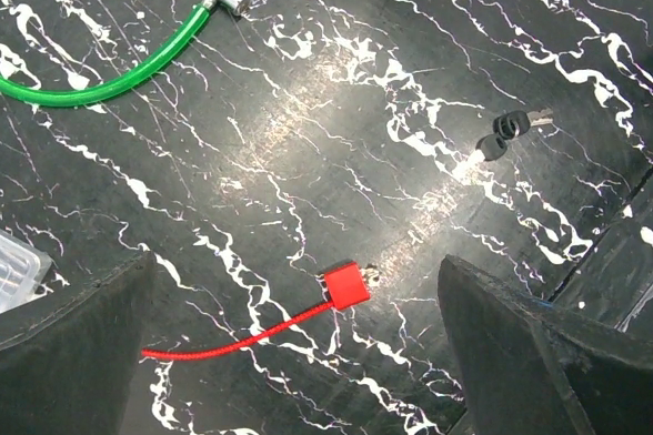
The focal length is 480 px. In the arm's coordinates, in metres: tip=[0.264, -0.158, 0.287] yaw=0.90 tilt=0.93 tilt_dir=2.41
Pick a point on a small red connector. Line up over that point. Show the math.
Small red connector: pixel (344, 281)
Where the gripper would land: (275, 243)
Gap right in the picture ≈ 0.057 m
Gap up in the picture ≈ -0.031 m
Picture right, in the arm's axes = (cos(yaw), sin(yaw)) = (cos(0.90), sin(0.90)) = (0.622, 0.783)
Picture up, in the arm's axes = (-sin(yaw), cos(yaw)) = (-0.783, 0.622)
Move = gap right × picture right + gap up × picture up = 0.057 × (0.622, 0.783) + (-0.031) × (-0.783, 0.622) = (0.060, 0.025) m
New position = tip + move = (0.264, -0.158) + (0.060, 0.025) = (0.324, -0.133) m
Length of the move = √(0.060² + 0.025²) = 0.065 m
Lined up to begin with (within 0.02 m)? 0.065 ≥ 0.02, so no
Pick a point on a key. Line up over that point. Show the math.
Key: pixel (515, 122)
Where the gripper would land: (275, 243)
Gap right in the picture ≈ 0.212 m
Gap up in the picture ≈ 0.107 m
Picture right, in the arm's axes = (cos(yaw), sin(yaw)) = (cos(0.90), sin(0.90)) = (0.622, 0.783)
Picture up, in the arm's axes = (-sin(yaw), cos(yaw)) = (-0.783, 0.622)
Move = gap right × picture right + gap up × picture up = 0.212 × (0.622, 0.783) + 0.107 × (-0.783, 0.622) = (0.048, 0.233) m
New position = tip + move = (0.264, -0.158) + (0.048, 0.233) = (0.312, 0.075) m
Length of the move = √(0.048² + 0.233²) = 0.238 m
Lined up to begin with (within 0.02 m)? 0.238 ≥ 0.02, so no
